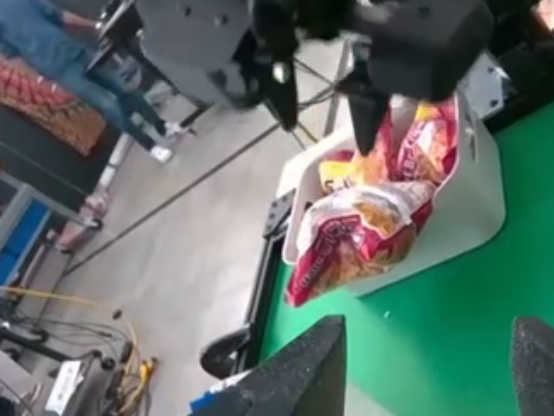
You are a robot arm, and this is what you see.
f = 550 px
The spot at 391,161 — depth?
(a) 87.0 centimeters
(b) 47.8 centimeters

b

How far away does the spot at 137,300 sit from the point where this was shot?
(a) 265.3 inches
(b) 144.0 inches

b

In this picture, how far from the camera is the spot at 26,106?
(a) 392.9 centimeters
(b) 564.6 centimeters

b

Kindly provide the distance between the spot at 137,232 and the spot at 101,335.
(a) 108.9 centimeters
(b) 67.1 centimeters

a

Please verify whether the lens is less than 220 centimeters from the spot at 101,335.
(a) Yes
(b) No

b

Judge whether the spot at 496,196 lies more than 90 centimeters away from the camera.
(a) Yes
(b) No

b

